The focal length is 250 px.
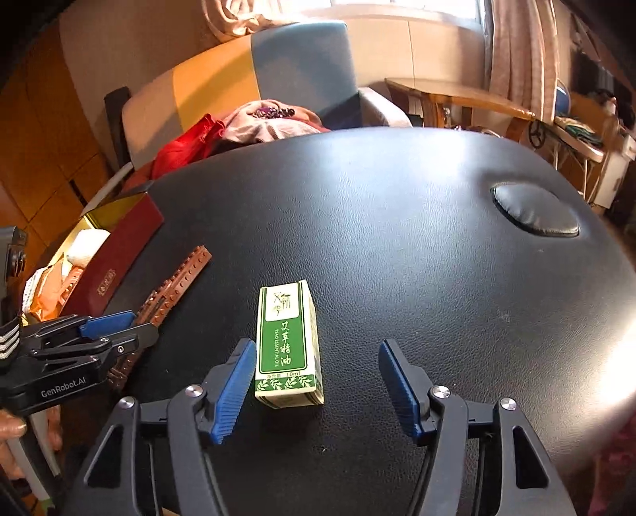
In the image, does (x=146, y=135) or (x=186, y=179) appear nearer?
(x=186, y=179)

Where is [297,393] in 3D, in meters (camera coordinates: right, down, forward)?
(-0.009, 0.056, 0.109)

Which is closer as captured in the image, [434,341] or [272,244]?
[434,341]

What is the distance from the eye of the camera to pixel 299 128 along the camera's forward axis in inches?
20.32

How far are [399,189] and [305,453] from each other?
0.271 meters

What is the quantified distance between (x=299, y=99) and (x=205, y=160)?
55.3cm

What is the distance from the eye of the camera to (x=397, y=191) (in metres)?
0.259

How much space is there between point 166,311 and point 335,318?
0.147 m

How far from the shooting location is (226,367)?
0.297 ft

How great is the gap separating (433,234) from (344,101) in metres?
0.839

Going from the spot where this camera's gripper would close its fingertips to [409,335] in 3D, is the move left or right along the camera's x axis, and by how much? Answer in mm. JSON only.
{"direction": "right", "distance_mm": 61}

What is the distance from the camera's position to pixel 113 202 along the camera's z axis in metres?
0.298

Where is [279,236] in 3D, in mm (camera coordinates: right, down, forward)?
(-37, -41, 239)

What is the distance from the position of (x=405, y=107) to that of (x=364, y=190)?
3.583 feet

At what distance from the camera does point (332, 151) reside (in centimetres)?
35.0

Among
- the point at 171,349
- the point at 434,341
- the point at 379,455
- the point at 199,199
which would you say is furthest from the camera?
the point at 199,199

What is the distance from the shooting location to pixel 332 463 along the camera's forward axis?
11.1 centimetres

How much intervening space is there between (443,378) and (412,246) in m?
0.117

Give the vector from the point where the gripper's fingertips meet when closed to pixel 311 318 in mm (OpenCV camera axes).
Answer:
(-4, -12, 20)

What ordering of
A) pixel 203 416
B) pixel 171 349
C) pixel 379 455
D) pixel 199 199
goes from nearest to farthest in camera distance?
pixel 203 416
pixel 379 455
pixel 171 349
pixel 199 199

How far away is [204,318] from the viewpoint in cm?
19.1

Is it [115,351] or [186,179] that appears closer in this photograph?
[115,351]

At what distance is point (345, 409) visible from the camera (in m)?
0.131

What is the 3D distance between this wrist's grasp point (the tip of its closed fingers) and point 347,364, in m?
0.034

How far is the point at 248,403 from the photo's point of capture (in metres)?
0.142

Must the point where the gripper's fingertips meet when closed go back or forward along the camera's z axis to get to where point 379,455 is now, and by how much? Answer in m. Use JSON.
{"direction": "back", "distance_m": 0.020}

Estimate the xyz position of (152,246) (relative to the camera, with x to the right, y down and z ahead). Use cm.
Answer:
(-22.4, -4.3, 27.7)
